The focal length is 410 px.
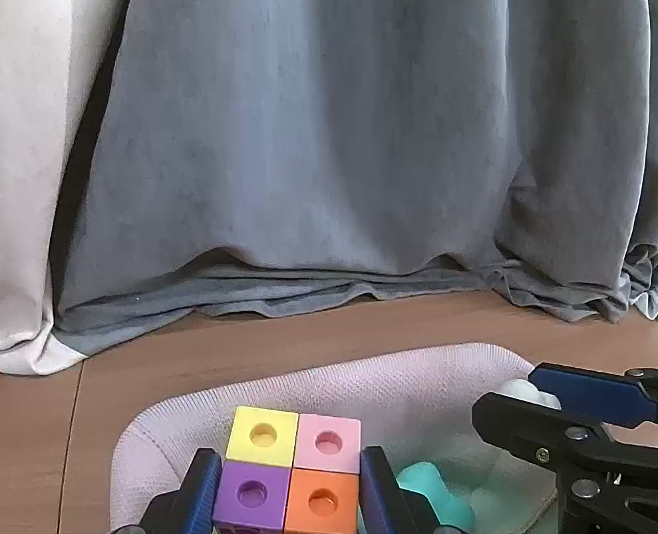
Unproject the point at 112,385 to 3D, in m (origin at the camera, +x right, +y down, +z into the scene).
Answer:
(-0.199, 0.103, 0.329)

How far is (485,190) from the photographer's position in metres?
0.423

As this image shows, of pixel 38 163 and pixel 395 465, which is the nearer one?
pixel 395 465

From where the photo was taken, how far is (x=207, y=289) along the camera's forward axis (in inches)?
16.60

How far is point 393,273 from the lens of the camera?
19.29 inches

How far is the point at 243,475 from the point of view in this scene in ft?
0.323

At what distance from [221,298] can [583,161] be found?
0.435 meters

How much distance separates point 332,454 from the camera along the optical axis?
0.355 feet

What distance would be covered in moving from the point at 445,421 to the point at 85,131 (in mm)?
346

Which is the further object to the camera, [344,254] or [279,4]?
[344,254]

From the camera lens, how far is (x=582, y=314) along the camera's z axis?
48.4 centimetres

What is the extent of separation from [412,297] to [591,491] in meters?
0.430

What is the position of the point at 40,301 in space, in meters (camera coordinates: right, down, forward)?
(-0.271, 0.020, 0.319)

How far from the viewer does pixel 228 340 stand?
0.400m

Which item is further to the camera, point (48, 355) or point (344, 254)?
point (344, 254)

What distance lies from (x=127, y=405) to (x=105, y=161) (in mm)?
207

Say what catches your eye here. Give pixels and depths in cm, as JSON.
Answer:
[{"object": "pink fabric basket", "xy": [154, 443], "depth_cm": 15.6}]

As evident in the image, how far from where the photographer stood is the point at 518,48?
1.263 feet
